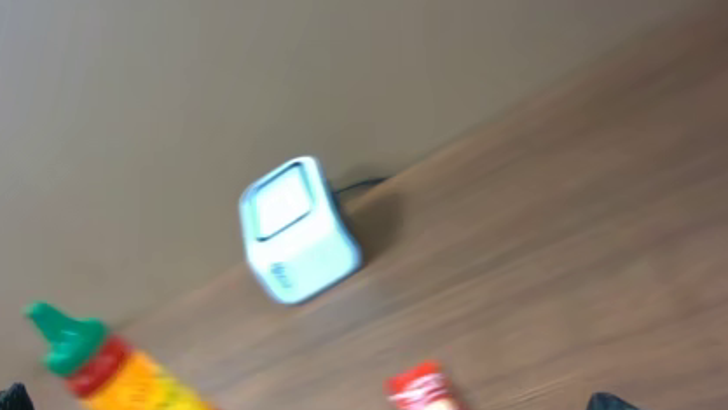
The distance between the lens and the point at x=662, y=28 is 21 inches.
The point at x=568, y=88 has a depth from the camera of 22 inches.
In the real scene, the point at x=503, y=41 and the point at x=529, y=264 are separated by 10 inches, point to point.
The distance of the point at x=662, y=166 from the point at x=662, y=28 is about 8 inches.
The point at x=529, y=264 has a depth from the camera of 16 inches.
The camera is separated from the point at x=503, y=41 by 22 inches.
